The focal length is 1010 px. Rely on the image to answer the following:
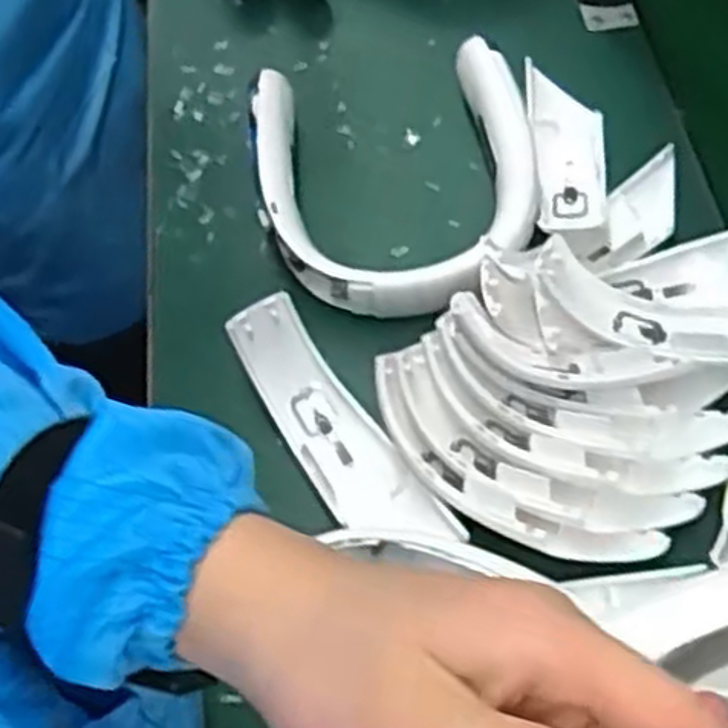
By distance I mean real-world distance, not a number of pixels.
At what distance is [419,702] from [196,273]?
0.50 metres

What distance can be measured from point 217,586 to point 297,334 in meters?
0.35

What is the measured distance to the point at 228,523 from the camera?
293 mm

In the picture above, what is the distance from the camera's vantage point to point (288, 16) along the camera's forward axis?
79.3 centimetres

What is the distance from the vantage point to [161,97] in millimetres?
776

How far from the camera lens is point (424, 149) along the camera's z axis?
727mm

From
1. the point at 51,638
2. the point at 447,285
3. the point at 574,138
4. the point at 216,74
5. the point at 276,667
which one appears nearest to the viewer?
the point at 276,667

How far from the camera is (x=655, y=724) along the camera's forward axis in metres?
0.25

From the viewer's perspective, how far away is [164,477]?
11.64 inches

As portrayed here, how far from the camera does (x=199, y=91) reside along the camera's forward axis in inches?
30.53

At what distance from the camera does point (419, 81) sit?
75.1cm

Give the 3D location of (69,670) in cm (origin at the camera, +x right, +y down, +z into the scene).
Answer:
(-7.9, 8.0, 29.3)

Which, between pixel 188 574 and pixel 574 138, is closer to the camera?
pixel 188 574

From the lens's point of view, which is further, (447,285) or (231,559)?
(447,285)

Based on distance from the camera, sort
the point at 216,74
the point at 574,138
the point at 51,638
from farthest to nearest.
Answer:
the point at 216,74 → the point at 574,138 → the point at 51,638

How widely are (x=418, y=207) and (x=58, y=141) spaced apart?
27.0 centimetres

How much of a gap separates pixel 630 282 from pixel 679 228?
4.7 cm

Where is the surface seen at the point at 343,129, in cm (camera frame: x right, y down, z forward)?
(-1.6, -17.7, 73.8)

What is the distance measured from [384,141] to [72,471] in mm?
492

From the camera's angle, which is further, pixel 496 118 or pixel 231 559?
pixel 496 118

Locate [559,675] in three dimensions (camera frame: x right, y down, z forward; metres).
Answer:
(0.045, 0.070, 0.248)

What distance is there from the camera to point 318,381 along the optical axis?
0.63 metres

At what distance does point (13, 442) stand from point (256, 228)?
40.6 centimetres
